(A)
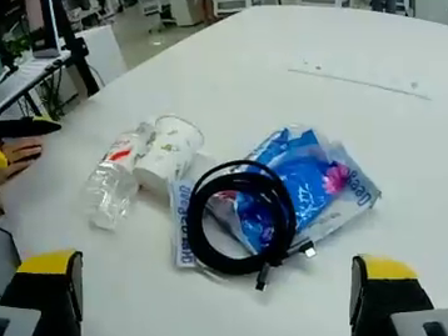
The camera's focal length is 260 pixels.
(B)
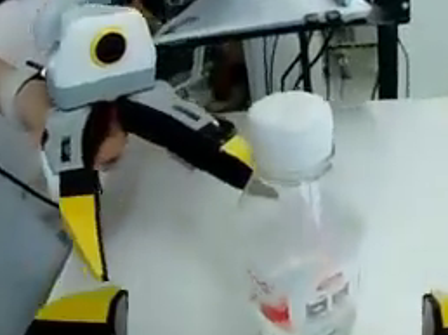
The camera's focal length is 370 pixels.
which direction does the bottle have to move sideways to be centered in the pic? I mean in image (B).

left

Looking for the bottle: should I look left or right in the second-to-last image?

left

